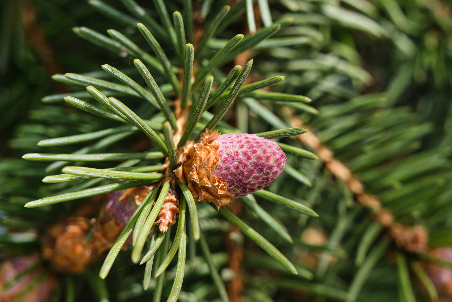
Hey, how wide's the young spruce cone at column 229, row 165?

approx. 1.0 cm

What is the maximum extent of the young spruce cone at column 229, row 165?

approx. 1.6 cm

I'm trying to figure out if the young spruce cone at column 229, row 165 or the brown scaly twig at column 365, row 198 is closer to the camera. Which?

the young spruce cone

